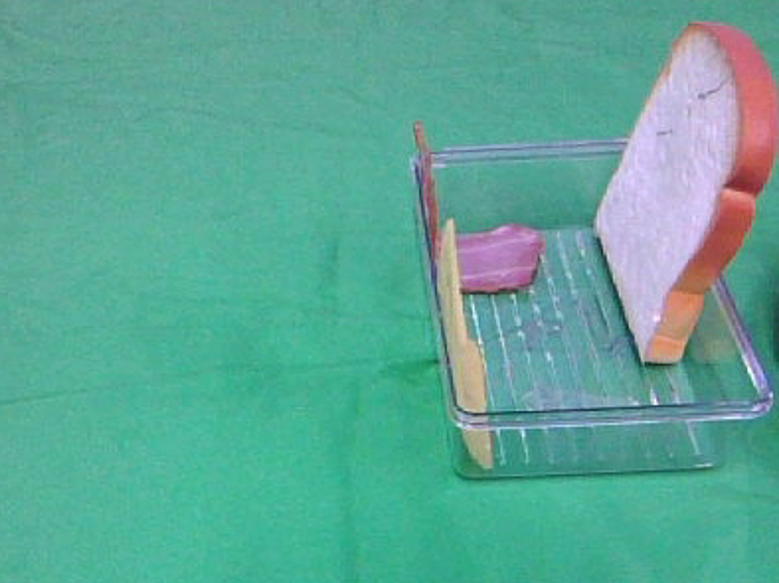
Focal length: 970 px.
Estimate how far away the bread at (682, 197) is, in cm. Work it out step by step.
Physical span: about 13.6 cm
Endpoints: (629, 323), (750, 40)
Span in the image = sqrt((750 - 629)^2 + (323 - 40)^2) = 308 px
Depth = focal length * physical span / span in the image = 970 * 13.6 / 308 = 42.8 cm
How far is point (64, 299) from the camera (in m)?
0.522
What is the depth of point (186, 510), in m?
0.433
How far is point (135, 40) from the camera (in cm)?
69.1
